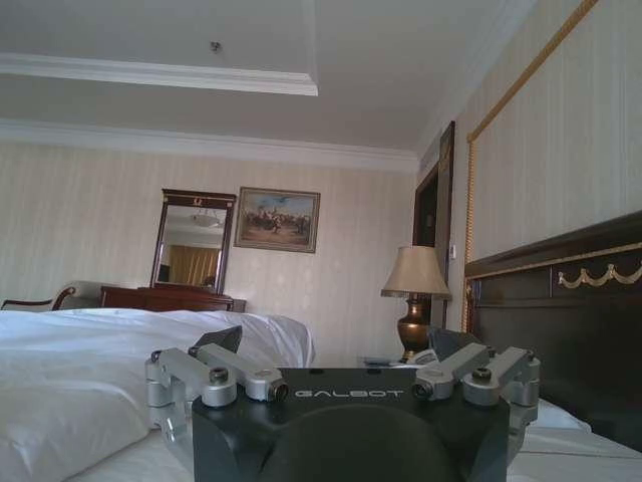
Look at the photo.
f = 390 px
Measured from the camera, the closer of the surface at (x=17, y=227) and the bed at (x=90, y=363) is the bed at (x=90, y=363).
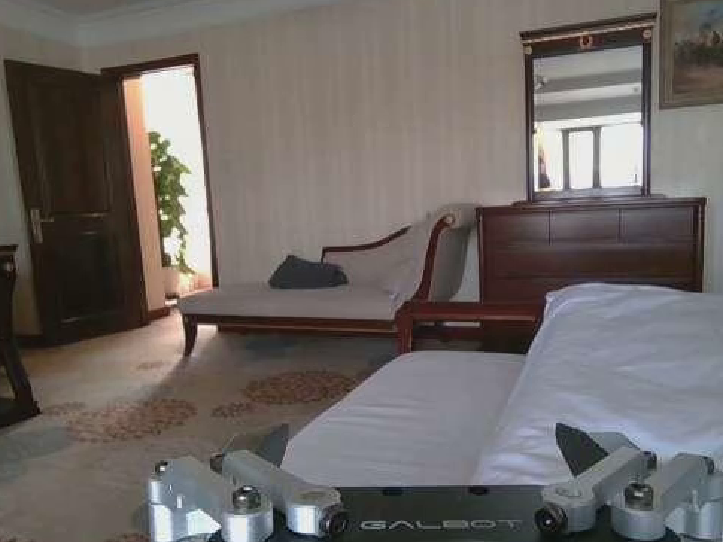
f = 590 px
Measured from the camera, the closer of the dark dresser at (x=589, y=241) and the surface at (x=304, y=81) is the dark dresser at (x=589, y=241).
